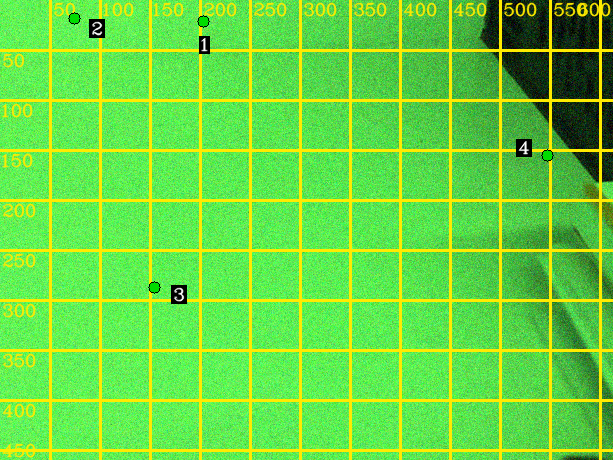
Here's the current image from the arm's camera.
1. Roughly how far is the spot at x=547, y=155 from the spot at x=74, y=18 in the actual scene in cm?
~30.0 cm.
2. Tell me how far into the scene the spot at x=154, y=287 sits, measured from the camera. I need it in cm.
~40.8 cm.
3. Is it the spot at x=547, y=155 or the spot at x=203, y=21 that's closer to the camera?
The spot at x=547, y=155.
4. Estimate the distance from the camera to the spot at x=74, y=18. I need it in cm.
~57.7 cm.
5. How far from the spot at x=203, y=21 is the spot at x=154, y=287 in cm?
~24.5 cm.
